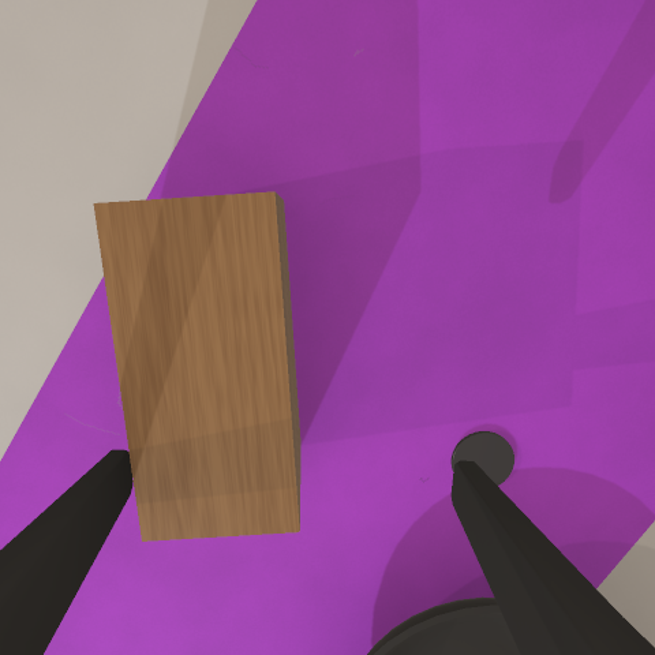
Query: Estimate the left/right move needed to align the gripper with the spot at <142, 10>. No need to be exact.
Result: To be in line with the spot at <142, 10>, the fingertips should slide 2 in left.
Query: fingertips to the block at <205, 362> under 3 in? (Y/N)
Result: Y
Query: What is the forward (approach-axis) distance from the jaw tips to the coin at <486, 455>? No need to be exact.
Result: Depth-wise, along the approach, the coin at <486, 455> lies in front of the fingers by 2 in.
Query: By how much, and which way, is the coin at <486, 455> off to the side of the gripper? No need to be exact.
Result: With respect to the gripper tips, the lateral displacement of the coin at <486, 455> is 3 in right.
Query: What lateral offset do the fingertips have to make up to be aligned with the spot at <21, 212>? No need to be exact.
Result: The left/right displacement of the spot at <21, 212> relative to the tool tip is 4 in left.
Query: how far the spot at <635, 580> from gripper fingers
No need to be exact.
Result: The distance separating the spot at <635, 580> from the fingertips is 6 in.
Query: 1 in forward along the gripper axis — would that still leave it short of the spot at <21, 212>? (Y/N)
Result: Y
